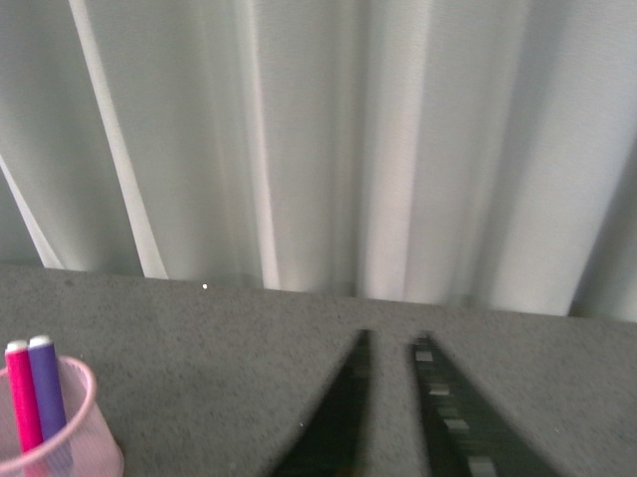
how far away is the pink cup at (96, 446) from the camera in this shot
(Unit: cm) Answer: 32.8 centimeters
how far away is the surface at (150, 393) from the camera in this shot
(Unit: cm) Answer: 44.9 centimeters
how far away is the surface at (231, 365) from the camera in this shot
(Unit: cm) Answer: 47.5 centimeters
